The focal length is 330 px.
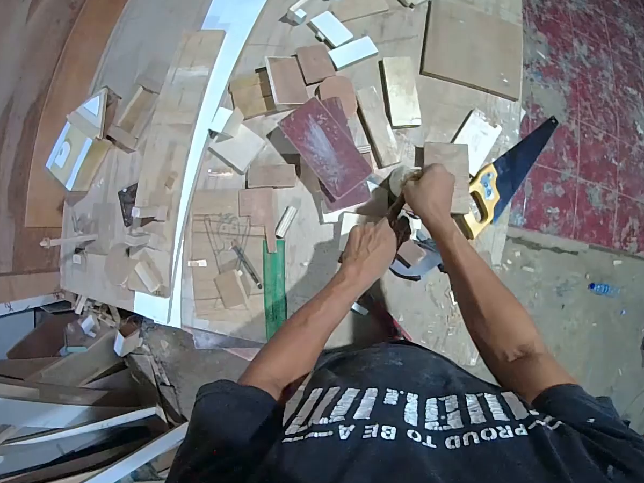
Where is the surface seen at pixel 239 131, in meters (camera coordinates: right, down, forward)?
(-0.180, -0.232, 0.666)

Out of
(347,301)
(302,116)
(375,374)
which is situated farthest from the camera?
(302,116)

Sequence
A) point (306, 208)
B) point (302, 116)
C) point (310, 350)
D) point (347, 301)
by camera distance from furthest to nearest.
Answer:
point (306, 208)
point (302, 116)
point (347, 301)
point (310, 350)

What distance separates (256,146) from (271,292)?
30.6 centimetres

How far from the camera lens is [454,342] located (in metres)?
0.682

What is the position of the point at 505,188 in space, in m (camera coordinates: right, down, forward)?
(0.401, -0.122, 0.646)

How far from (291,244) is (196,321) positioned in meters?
0.284

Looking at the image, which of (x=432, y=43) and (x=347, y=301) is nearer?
(x=347, y=301)

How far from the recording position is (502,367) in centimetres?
33.8

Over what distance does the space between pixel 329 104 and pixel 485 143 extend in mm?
349

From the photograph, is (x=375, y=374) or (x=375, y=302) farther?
(x=375, y=302)

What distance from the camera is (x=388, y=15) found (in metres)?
0.645

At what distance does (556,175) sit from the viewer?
121.2 centimetres

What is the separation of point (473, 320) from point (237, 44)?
0.726m

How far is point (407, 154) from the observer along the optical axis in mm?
663

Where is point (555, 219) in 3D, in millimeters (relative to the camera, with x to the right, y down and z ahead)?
(1042, -115, 1223)

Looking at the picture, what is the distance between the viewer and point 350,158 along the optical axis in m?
0.611

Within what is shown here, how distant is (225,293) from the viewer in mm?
689

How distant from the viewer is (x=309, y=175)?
66.1cm

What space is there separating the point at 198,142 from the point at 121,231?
286mm

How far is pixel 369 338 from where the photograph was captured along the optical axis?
689 millimetres

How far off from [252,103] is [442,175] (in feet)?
1.422

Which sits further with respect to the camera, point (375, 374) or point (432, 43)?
point (432, 43)
